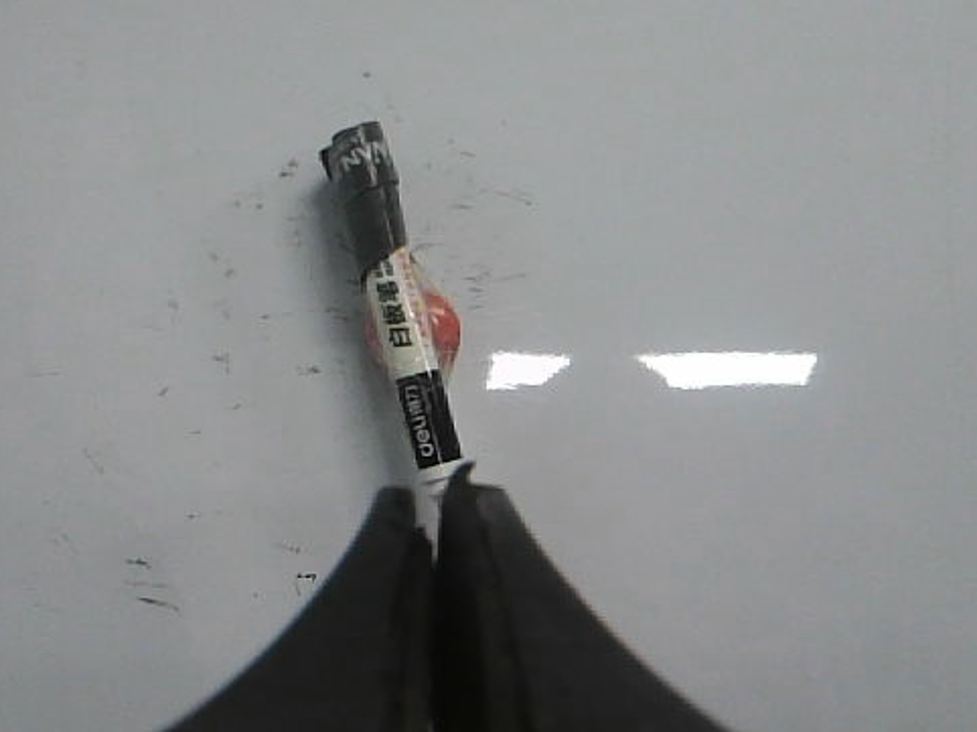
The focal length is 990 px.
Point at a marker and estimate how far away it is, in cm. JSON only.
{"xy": [359, 169], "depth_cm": 30.4}
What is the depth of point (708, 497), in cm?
32.2
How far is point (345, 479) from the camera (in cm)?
32.0
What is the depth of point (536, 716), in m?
0.071
